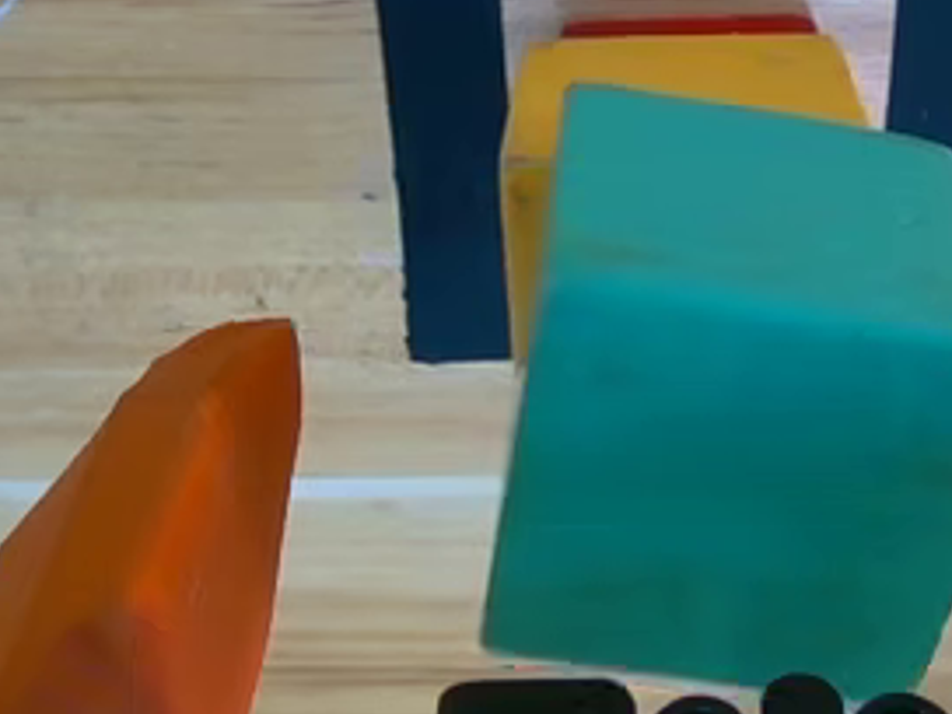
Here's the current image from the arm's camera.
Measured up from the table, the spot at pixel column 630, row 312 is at 11.6 cm.
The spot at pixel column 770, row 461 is 11.7 cm above the table.
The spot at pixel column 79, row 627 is 14.0 cm above the table.
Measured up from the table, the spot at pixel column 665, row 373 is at 11.6 cm.
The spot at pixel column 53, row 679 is 14.5 cm above the table.
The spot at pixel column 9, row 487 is 0.0 cm above the table.
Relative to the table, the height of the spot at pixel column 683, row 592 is 11.8 cm.
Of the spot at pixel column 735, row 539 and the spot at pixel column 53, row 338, the spot at pixel column 53, row 338 is lower.
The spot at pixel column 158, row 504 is 12.7 cm above the table.
